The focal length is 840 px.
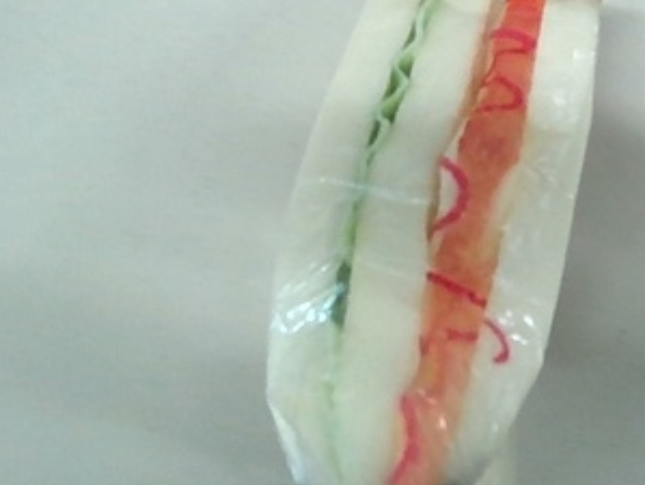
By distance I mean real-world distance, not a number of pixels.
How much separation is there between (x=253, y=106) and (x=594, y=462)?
0.469ft

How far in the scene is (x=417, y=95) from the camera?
0.146m

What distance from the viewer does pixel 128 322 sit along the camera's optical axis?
0.260 m

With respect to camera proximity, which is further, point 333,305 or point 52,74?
point 52,74

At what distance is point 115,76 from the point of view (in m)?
0.237

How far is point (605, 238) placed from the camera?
221 millimetres

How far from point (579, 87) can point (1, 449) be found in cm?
22.0

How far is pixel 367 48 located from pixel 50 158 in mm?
126

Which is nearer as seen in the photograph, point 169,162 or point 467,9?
point 467,9

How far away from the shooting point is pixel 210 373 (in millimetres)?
260

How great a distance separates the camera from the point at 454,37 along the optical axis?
15.1 cm

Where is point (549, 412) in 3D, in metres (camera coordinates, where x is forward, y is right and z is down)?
(0.241, 0.066, 0.050)

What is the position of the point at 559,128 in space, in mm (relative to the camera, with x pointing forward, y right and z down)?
(138, 40, -19)

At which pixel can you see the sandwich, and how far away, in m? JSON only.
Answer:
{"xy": [441, 259], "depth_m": 0.131}

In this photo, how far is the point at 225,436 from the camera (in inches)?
10.46

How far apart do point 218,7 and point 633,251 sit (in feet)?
0.426

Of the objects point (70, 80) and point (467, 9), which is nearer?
point (467, 9)

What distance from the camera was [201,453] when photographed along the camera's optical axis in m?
0.269
